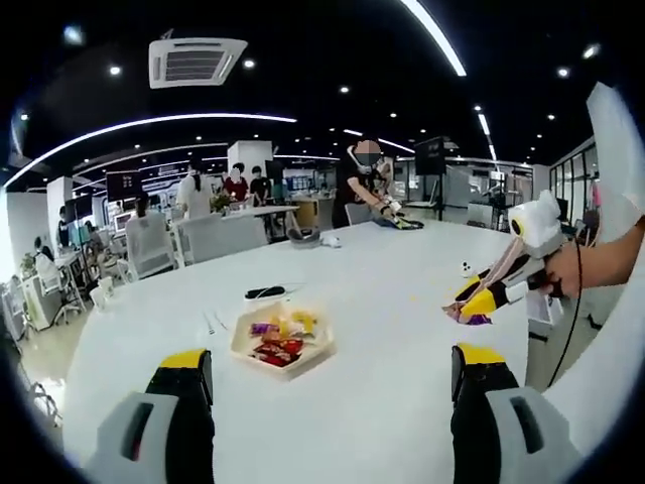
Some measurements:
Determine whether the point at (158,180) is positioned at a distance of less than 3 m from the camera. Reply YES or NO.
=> NO
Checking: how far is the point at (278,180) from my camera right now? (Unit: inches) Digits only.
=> 159.7
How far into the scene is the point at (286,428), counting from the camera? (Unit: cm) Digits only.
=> 21.8
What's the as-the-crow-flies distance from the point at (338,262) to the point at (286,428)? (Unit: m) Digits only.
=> 0.672
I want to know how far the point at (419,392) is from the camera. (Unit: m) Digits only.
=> 0.263
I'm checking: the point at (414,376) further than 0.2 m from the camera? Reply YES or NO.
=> YES
